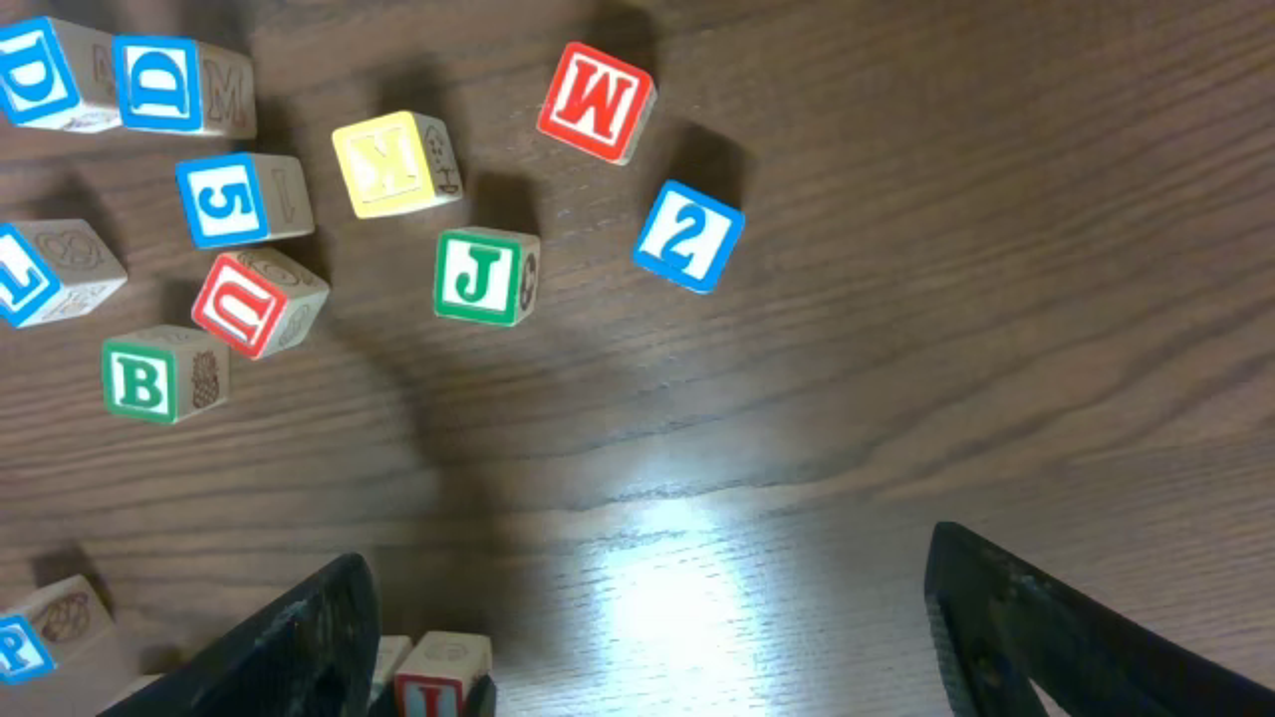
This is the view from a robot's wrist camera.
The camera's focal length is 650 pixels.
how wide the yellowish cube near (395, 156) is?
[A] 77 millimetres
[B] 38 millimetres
[B]

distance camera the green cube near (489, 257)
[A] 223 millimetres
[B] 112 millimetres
[A]

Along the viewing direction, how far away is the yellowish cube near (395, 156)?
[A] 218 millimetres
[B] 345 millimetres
[A]

